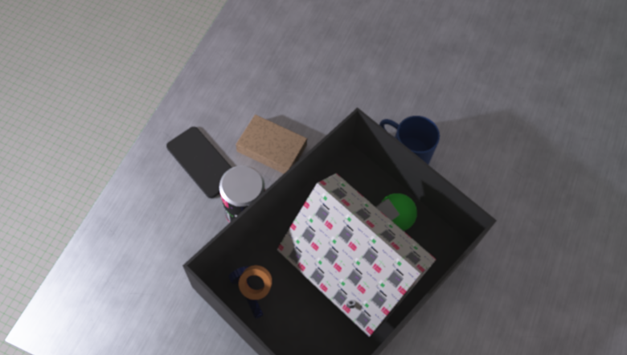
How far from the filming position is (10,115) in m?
2.180

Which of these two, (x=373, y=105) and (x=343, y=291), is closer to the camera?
(x=343, y=291)

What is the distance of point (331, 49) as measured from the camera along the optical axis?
1318 millimetres

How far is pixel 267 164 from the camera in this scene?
46.80 inches

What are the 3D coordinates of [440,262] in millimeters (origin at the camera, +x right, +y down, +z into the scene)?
(221, 147, 1126)

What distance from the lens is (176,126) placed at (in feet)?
4.018

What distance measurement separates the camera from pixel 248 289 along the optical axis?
3.435 ft

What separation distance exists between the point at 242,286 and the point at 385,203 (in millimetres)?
268

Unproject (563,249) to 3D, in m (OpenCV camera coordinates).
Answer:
(0.441, 0.127, 1.149)

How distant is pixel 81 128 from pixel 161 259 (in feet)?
4.004

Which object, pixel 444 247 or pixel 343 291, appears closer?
pixel 343 291

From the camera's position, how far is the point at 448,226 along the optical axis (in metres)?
1.156

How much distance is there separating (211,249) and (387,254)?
0.905ft

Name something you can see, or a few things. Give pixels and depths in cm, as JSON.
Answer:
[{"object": "phone", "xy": [199, 160], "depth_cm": 118.6}, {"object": "box", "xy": [271, 144], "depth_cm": 118.3}]

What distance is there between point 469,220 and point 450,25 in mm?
473

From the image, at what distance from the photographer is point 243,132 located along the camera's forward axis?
1.191 m

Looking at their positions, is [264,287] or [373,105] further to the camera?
[373,105]

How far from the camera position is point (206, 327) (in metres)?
1.063
